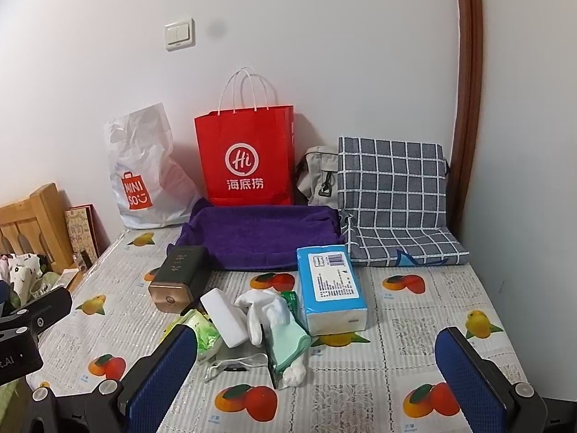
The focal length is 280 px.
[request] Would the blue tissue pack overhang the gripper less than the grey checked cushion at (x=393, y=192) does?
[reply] Yes
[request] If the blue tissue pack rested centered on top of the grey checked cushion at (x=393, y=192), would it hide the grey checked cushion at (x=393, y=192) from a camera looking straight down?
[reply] No
